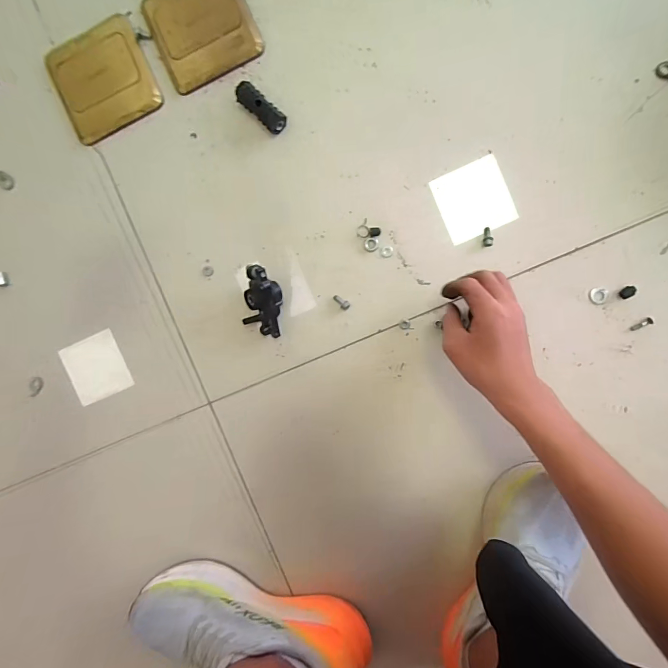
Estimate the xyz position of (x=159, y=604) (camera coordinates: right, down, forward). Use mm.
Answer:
(-198, 309, 464)

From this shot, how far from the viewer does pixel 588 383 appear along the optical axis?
0.418 m

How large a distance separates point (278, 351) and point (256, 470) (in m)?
0.154

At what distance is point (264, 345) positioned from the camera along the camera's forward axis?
474mm

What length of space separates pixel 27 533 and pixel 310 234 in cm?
56.4

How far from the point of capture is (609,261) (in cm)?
40.5

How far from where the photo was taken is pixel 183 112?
1.555ft

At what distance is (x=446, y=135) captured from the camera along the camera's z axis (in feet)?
1.396

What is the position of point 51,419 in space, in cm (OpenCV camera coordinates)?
(-36.9, 11.1, 53.8)

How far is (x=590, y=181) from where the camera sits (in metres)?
0.404

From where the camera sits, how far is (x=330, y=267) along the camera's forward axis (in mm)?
457

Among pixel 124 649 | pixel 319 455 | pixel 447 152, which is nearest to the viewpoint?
pixel 447 152

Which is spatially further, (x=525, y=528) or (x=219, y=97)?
(x=219, y=97)

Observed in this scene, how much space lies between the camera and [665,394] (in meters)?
0.406

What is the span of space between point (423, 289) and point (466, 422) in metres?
0.167

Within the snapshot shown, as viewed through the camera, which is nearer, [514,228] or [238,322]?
[514,228]

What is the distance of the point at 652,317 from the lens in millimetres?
399

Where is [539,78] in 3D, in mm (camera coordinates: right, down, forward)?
(226, -280, 399)

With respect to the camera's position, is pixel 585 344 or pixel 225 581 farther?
pixel 225 581

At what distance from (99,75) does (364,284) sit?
1.327 ft

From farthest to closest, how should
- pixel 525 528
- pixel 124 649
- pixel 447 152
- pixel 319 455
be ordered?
pixel 124 649 → pixel 319 455 → pixel 447 152 → pixel 525 528

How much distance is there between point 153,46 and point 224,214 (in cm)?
21.5

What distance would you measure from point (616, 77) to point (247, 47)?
41.4 cm
